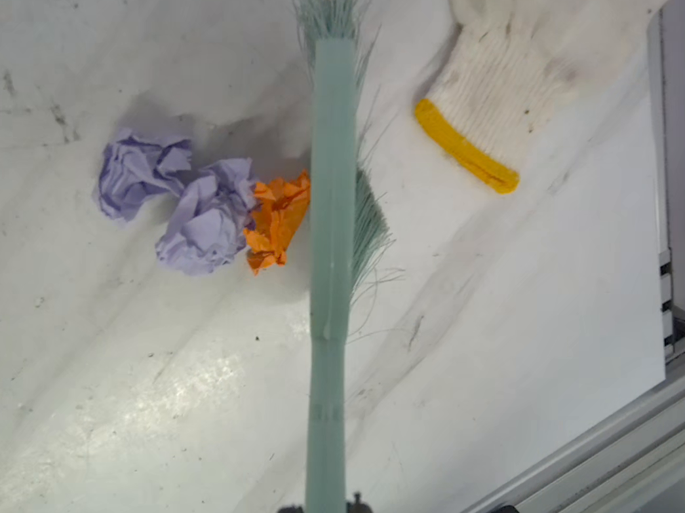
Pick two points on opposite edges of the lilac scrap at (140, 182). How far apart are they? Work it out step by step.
Physical span ≈ 2.8 cm
Opposite edges: (136, 213), (148, 139)
Apparent span = √((148 - 136)² + (213 - 139)²) = 75 px
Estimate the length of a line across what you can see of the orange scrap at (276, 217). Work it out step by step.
Physical span ≈ 3.7 cm
Opposite edges: (266, 267), (285, 180)
Apparent span = √((285 - 266)² + (267 - 180)²) = 89 px
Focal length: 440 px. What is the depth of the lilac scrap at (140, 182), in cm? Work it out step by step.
Depth = focal length × physical span / apparent span = 440 × 2.8 / 75 = 16.4 cm
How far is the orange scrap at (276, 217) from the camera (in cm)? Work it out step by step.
Depth = focal length × physical span / apparent span = 440 × 3.7 / 89 = 18.3 cm
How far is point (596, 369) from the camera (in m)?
0.294
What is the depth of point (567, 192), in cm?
25.0
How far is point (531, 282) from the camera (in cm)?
25.8
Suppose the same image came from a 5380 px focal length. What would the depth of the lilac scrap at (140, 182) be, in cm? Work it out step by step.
Depth = focal length × physical span / apparent span = 5380 × 2.8 / 75 = 200.9 cm
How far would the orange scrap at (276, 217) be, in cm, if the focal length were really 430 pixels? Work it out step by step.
Depth = focal length × physical span / apparent span = 430 × 3.7 / 89 = 17.9 cm
